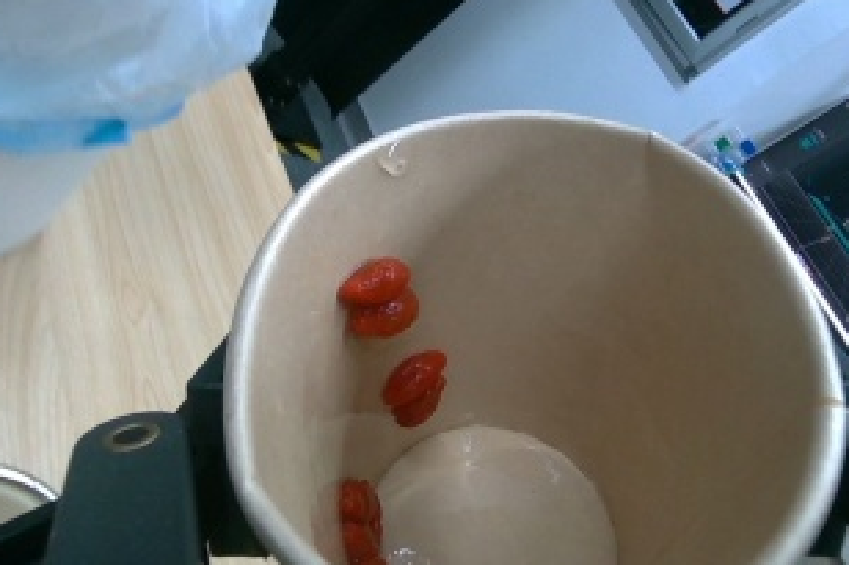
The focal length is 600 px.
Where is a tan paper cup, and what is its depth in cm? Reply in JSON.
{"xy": [533, 362], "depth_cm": 14.1}
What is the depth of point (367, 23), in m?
1.542
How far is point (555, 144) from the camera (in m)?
0.099
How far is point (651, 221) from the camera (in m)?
0.100
